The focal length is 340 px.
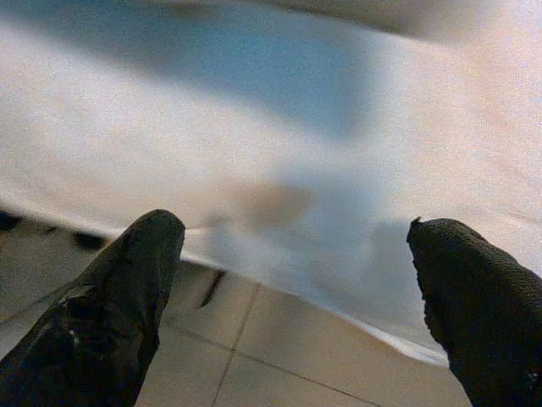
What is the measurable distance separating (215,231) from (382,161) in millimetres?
85

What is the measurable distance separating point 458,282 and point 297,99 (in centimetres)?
7.5

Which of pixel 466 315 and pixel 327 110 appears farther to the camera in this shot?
pixel 327 110

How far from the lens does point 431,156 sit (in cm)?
11.8

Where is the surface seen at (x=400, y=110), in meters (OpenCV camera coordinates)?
(0.043, -0.030, 0.113)

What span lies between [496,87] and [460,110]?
0.011 metres

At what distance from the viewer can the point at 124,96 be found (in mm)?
134

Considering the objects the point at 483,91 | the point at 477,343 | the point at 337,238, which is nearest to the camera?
the point at 477,343

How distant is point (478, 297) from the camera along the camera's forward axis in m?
0.071

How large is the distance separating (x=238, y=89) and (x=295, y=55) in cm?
2.3

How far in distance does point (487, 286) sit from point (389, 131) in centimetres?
6.3

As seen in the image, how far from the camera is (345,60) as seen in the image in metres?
0.109

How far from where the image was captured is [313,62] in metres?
0.111

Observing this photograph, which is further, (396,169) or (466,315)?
(396,169)

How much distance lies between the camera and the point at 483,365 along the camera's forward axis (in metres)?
0.068

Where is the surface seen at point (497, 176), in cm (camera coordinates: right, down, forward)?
(7.7, -0.9, 11.6)

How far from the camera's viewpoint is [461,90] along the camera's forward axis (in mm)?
107

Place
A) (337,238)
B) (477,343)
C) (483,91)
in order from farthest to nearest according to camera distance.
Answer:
(337,238), (483,91), (477,343)

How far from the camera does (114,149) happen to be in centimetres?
14.8

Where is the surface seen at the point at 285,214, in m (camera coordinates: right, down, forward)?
(0.006, 0.005, 0.145)

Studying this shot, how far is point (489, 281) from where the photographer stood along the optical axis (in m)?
0.070

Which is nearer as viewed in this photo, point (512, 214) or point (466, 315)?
point (466, 315)

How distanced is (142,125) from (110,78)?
0.067 feet
